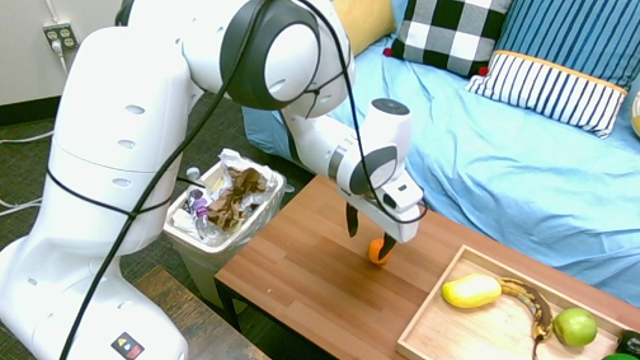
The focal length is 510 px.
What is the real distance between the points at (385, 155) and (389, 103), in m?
0.105
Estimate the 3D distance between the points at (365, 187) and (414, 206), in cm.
16.0
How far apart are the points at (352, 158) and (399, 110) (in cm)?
12.4
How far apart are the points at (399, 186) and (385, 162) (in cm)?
12.2
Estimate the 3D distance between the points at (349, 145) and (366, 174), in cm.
5.8
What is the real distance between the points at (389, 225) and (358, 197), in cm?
8.8
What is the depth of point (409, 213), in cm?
95.1
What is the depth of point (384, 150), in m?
0.845
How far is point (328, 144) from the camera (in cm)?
85.7
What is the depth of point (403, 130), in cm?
87.1
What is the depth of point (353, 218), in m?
1.095
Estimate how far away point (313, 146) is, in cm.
86.8
